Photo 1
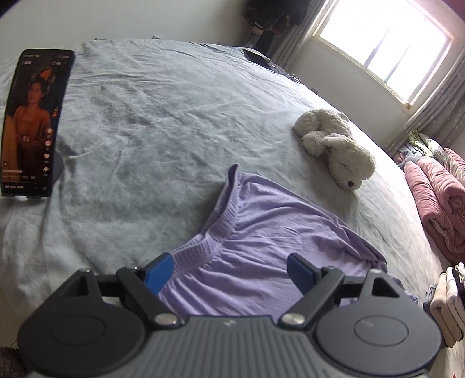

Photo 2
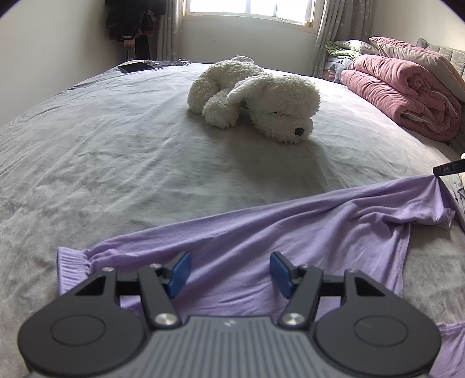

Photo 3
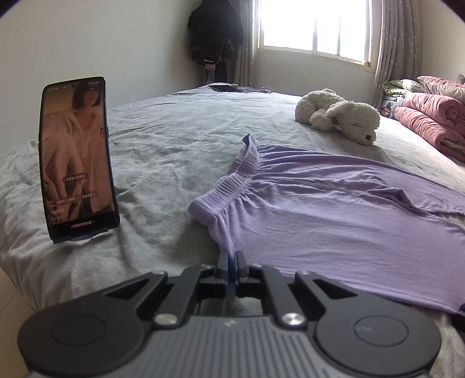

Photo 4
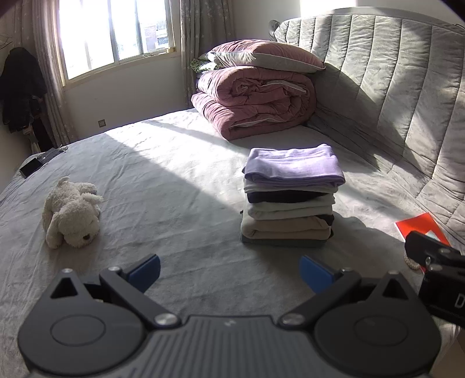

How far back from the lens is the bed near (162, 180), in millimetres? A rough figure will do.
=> 712
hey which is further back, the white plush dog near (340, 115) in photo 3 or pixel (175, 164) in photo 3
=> white plush dog near (340, 115) in photo 3
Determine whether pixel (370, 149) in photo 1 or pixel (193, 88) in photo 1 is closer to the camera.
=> pixel (193, 88) in photo 1
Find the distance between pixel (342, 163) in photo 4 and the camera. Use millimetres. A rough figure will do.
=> 697
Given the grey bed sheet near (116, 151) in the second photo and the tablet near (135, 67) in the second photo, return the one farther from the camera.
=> tablet
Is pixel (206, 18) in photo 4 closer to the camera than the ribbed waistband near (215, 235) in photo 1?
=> No
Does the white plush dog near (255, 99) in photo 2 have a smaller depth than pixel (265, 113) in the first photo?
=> Yes
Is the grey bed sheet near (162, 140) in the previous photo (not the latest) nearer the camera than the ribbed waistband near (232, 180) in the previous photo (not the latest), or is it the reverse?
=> ribbed waistband
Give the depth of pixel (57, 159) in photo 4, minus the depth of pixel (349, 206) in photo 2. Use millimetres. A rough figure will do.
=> 843
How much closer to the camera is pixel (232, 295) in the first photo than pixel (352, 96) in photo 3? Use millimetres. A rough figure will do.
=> 1774
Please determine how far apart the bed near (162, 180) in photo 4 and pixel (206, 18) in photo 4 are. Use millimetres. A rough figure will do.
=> 2105
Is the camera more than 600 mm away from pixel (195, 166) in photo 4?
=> Yes
